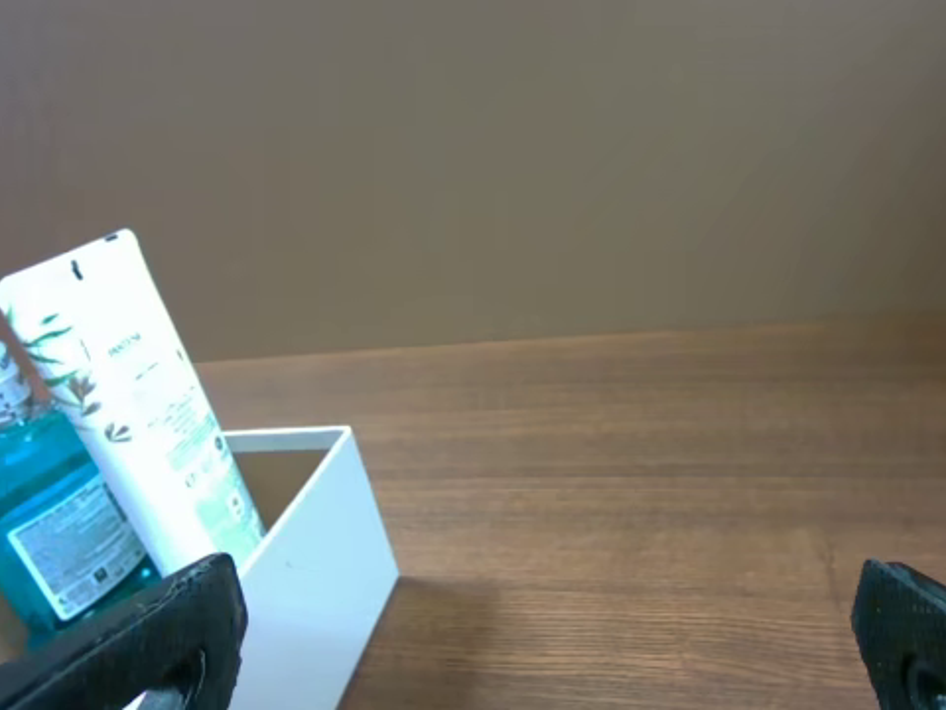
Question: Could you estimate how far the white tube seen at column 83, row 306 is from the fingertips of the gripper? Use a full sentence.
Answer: The distance from the fingertips to the white tube seen at column 83, row 306 is 25.4 centimetres.

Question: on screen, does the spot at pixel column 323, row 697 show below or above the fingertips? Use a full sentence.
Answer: In the frame, the spot at pixel column 323, row 697 is below the fingertips.

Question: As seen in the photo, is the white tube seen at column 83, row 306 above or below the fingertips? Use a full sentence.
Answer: The white tube seen at column 83, row 306 appears above the fingertips in the photo.

